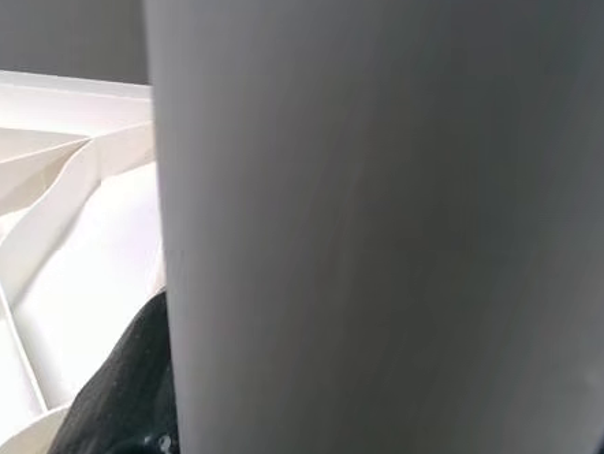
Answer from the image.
Prompt: What's the z-distance of pixel column 601, row 10 from the camera, in cm?
Response: About 4.2 centimeters from the camera.

Prompt: In this picture, how far from the camera is pixel column 540, row 192, in cm?
Response: That's 4.7 centimeters.

Prompt: Depth estimate for pixel column 304, row 331, please. Use cm.
Response: Approximately 5.3 centimeters.

Prompt: How much distance separates the camera from pixel column 267, row 183, in cm?
Response: Depth: 4.8 centimeters.

Prompt: depth of pixel column 268, row 18
Use cm.
Response: The depth is 4.3 centimeters.

Prompt: How far does the camera sit from pixel column 375, row 349, in cm?
Response: Roughly 5.4 centimeters from the viewpoint.

Prompt: Depth estimate for pixel column 213, row 101, please. Use cm.
Response: Its depth is about 4.8 centimeters.

